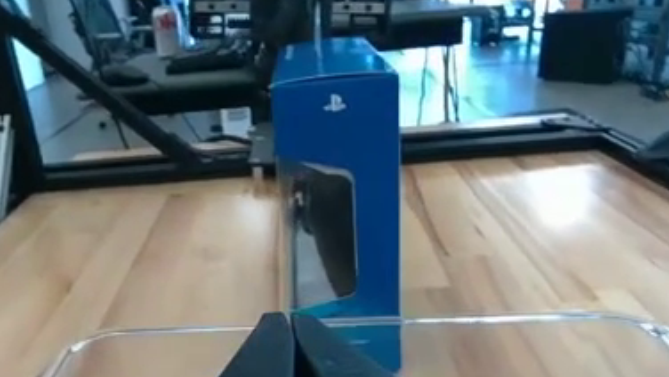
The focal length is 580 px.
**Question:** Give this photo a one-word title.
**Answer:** PlayStation

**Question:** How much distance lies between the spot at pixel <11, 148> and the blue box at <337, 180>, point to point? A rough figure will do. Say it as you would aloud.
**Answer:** five hundred fifty-two millimetres

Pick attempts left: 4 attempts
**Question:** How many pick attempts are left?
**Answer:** There are 4 attempts left.

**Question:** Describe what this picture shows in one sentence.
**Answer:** A blue PlayStation box stands upright on a wooden tabletop near the tips of a dark gripper, with desks and equipment in a room behind it.

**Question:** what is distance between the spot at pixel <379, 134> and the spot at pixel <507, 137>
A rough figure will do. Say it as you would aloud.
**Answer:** five hundred fifteen millimetres

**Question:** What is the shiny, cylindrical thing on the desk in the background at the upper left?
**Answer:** A drink can

